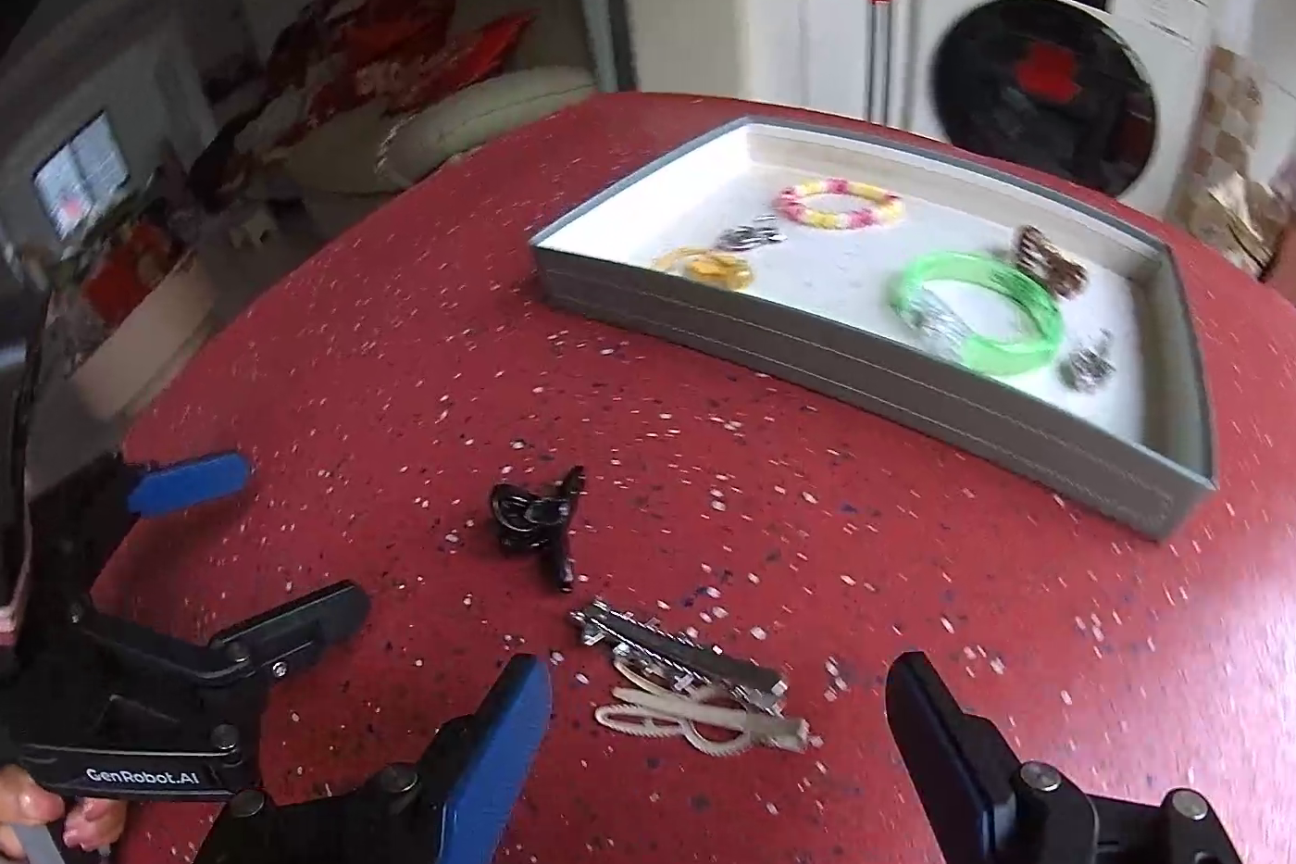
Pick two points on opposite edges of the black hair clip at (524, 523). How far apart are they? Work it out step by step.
Physical span ≈ 2.5 cm
Edges: (492, 520), (571, 529)
Apparent span = √((571 − 492)² + (529 − 520)²) = 80 px
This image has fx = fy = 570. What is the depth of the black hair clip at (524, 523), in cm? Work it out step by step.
Distance = focal length × physical span ÷ apparent span = 570 × 2.5 ÷ 80 = 17.8 cm
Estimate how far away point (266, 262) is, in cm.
182.2
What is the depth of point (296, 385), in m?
0.249
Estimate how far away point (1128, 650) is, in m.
0.144
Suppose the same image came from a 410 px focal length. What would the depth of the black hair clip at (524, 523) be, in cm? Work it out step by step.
Distance = focal length × physical span ÷ apparent span = 410 × 2.5 ÷ 80 = 12.8 cm
